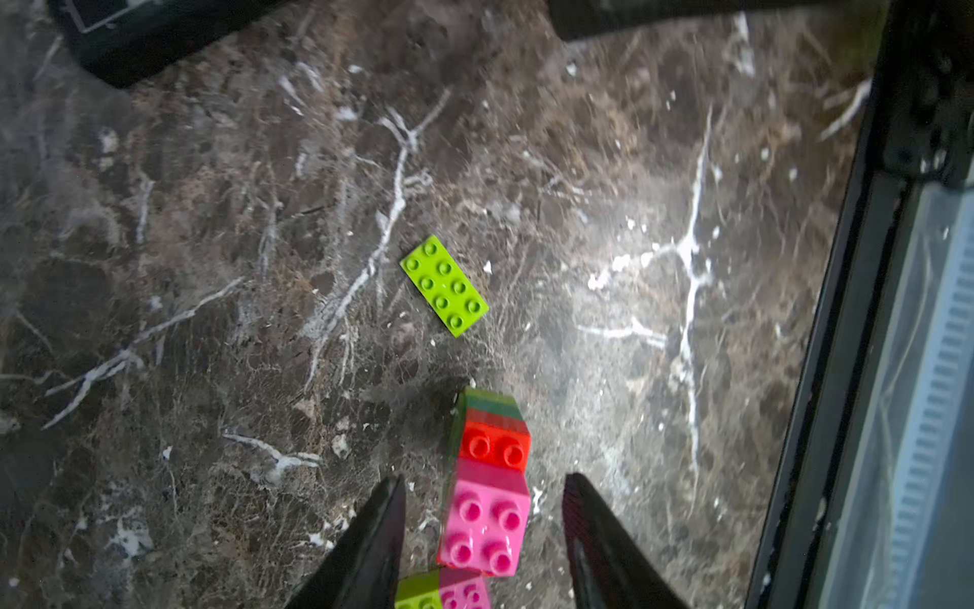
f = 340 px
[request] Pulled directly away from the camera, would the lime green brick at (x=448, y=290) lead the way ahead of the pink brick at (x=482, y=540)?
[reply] yes
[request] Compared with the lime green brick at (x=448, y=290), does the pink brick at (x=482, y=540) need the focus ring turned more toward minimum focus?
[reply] yes
